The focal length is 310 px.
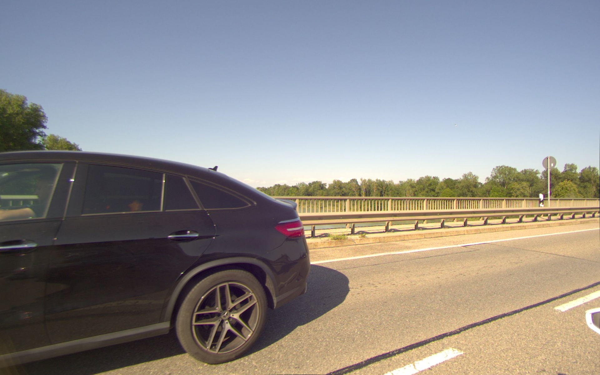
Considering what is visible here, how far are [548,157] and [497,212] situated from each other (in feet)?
18.0

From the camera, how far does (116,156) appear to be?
2526 mm

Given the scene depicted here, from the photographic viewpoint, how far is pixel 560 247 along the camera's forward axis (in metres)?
7.96

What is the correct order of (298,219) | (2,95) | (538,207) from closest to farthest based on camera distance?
(298,219), (538,207), (2,95)

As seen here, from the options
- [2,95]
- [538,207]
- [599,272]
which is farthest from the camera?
[2,95]

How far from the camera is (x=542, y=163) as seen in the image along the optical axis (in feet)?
48.8

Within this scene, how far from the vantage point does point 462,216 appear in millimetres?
11500

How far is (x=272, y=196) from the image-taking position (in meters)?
3.07

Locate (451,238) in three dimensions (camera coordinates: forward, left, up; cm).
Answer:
(899, -435, -136)

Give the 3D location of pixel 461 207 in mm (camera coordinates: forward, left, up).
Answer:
(13179, -6797, -722)

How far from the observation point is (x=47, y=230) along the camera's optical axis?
2.06 m

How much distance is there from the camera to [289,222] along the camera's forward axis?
2.98m

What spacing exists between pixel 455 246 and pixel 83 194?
8.01 m

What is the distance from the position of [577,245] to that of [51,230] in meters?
11.2

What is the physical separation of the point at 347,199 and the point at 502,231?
5.52 metres

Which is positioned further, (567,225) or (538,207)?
(538,207)

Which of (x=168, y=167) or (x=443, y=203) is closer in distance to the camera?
(x=168, y=167)

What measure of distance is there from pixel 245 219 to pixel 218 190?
349 millimetres

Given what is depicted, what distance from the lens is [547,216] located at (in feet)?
49.6

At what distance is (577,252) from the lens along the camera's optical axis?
7365mm

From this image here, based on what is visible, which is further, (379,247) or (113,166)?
(379,247)

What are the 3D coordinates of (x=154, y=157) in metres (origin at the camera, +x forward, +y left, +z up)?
(2.80, 1.34, 0.28)

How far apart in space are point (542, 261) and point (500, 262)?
1.01 m
